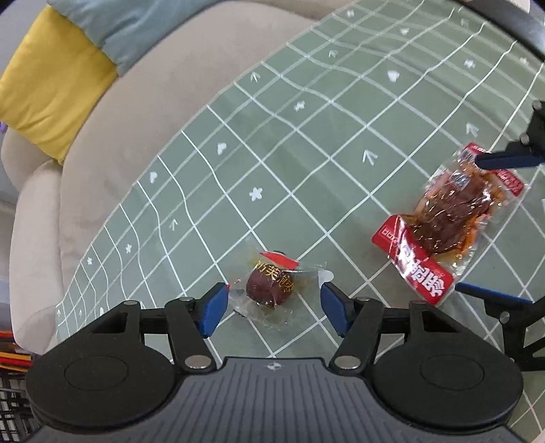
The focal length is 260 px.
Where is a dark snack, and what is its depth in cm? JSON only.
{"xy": [269, 286], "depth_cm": 17.6}
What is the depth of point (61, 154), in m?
0.567
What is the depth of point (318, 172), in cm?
21.7
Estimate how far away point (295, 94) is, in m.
0.255
